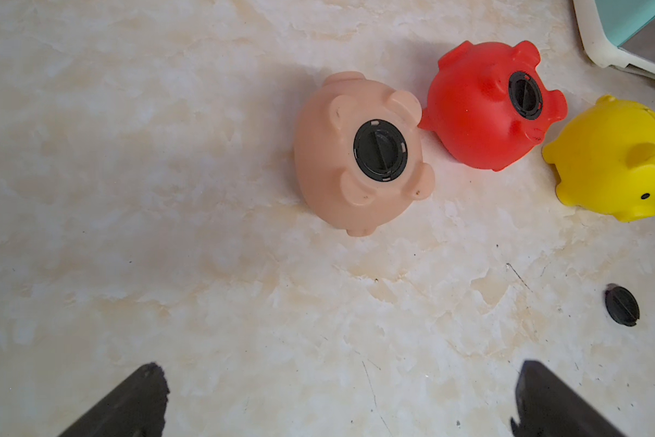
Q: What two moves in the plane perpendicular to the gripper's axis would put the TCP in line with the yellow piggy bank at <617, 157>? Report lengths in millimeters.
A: Right by 271 mm, then down by 54 mm.
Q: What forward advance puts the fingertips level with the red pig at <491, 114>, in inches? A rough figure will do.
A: ~10 in.
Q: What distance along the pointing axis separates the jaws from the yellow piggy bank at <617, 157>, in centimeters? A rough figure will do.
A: ~26 cm.
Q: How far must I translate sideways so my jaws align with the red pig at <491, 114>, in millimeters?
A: Right by 133 mm.
